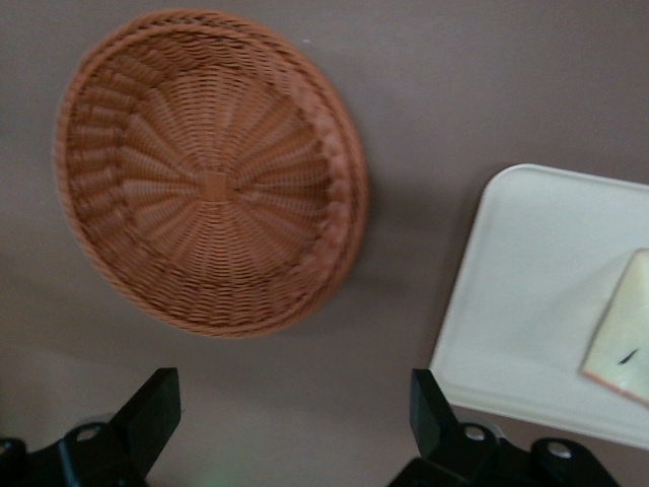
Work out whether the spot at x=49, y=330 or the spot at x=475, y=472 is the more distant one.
That would be the spot at x=49, y=330.
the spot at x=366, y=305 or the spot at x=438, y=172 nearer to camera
The spot at x=438, y=172 is nearer the lens.
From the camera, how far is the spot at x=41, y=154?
Roughly 42 cm from the viewpoint.
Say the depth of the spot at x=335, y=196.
36 cm.
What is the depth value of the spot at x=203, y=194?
About 40 cm from the camera.
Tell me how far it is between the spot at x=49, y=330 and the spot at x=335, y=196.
Roughly 42 cm in a straight line.
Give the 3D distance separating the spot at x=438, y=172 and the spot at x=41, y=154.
Looks like 42 cm.
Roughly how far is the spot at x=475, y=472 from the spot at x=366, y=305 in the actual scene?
~33 cm
